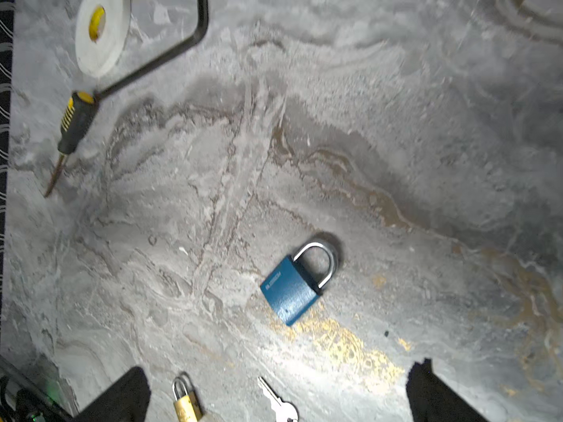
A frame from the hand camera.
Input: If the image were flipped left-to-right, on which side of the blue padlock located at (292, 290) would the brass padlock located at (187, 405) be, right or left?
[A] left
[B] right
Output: B
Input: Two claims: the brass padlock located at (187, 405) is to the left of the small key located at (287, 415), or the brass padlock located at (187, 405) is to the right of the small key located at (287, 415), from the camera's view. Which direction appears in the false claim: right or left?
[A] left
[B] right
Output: B
